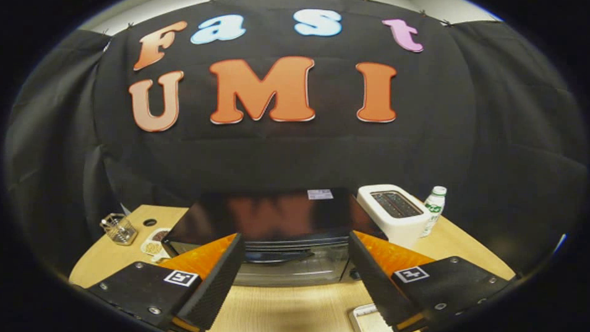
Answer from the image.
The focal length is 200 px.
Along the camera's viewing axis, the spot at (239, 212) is fourteen inches out.
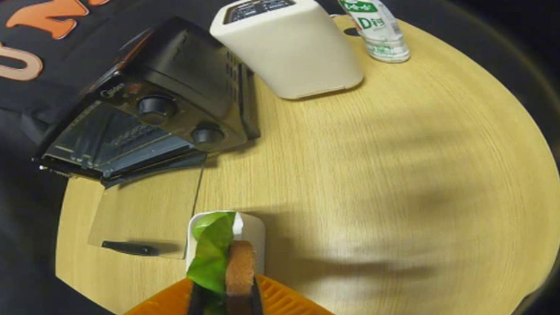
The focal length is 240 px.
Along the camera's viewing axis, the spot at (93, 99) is seven inches out.
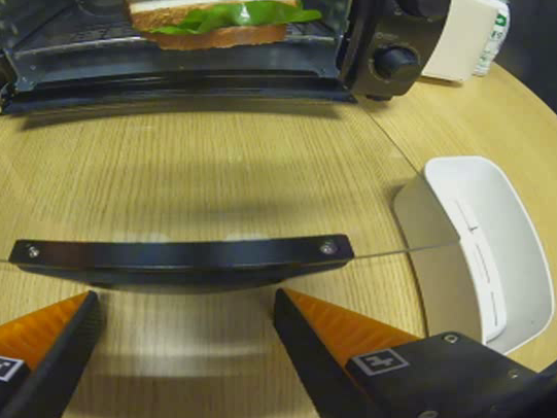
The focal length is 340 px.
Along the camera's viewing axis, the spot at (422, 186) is seven inches out.
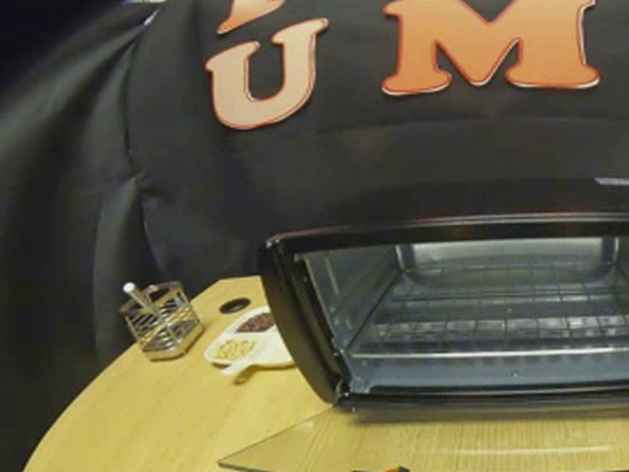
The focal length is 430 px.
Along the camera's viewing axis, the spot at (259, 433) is fourteen inches out.
